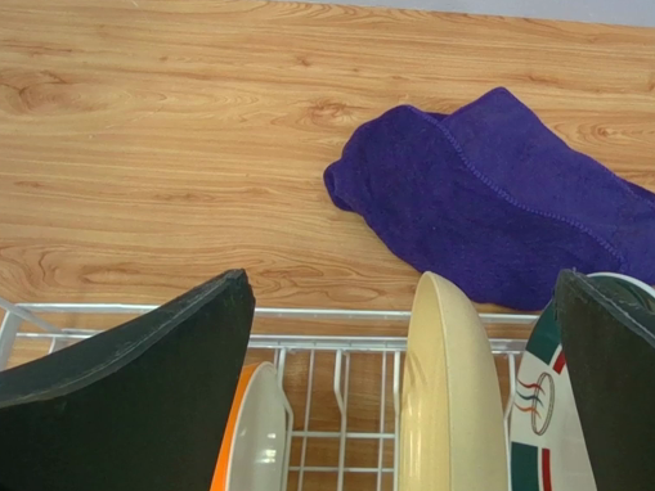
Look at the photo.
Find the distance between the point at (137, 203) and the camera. About 53.8 centimetres.
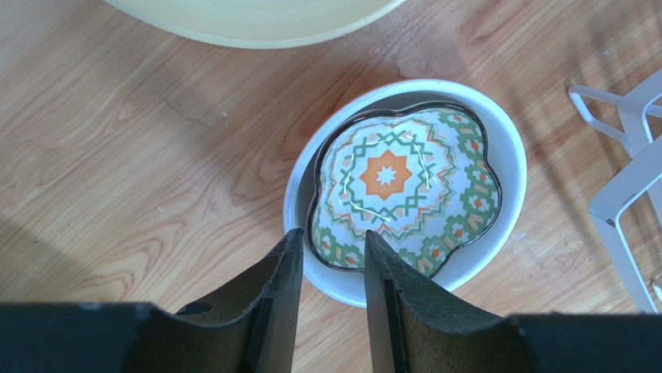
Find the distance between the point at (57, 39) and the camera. About 16.3 centimetres.
